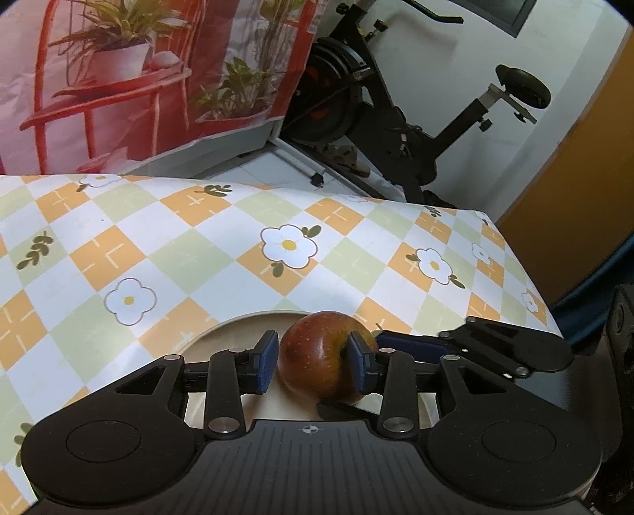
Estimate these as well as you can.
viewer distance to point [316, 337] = 16 cm.
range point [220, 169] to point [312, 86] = 50 cm.
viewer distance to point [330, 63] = 95 cm.
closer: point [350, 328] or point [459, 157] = Point [350, 328].
